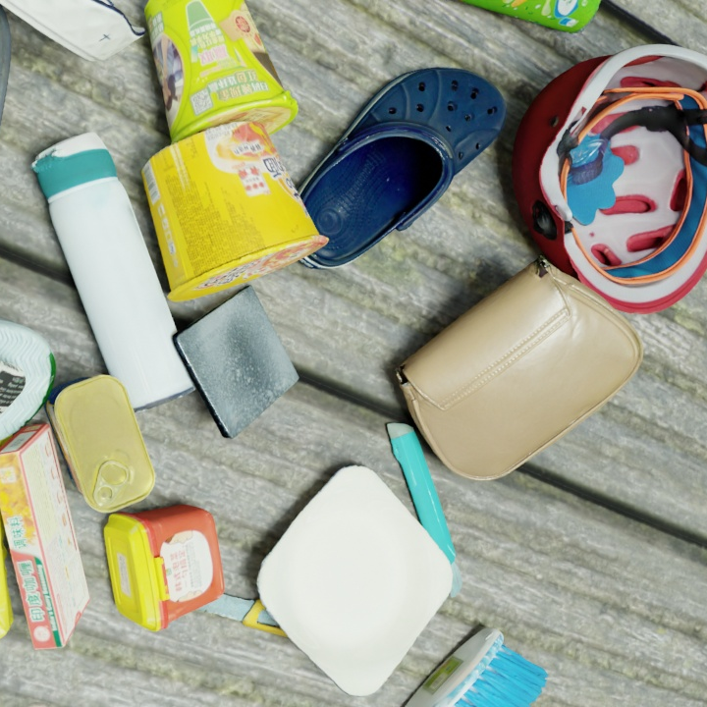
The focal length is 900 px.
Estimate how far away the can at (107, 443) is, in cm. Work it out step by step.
Edges: (78, 380), (126, 507)
True size across the line of sight ≈ 10.8 cm
Size in pixels = √((126 − 78)² + (507 − 380)²) = 136 px
Depth = focal length × true size / size in pixels = 900 × 10.8 / 136 = 71.5 cm
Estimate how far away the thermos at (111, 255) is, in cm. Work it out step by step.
Edges: (64, 140), (162, 403)
True size across the line of sight ≈ 22.9 cm
Size in pixels = √((162 − 64)² + (403 − 140)²) = 281 px
Depth = focal length × true size / size in pixels = 900 × 22.9 / 281 = 73.3 cm
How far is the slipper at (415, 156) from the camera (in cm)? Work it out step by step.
Edges: (481, 77), (303, 263)
True size across the line of sight ≈ 23.1 cm
Size in pixels = √((481 − 303)² + (263 − 77)²) = 257 px
Depth = focal length × true size / size in pixels = 900 × 23.1 / 257 = 80.9 cm
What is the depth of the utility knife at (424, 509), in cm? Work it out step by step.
Edges: (396, 423), (460, 589)
True size across the line of sight ≈ 17.0 cm
Size in pixels = √((460 − 396)² + (589 − 423)²) = 178 px
Depth = focal length × true size / size in pixels = 900 × 17.0 / 178 = 86.0 cm
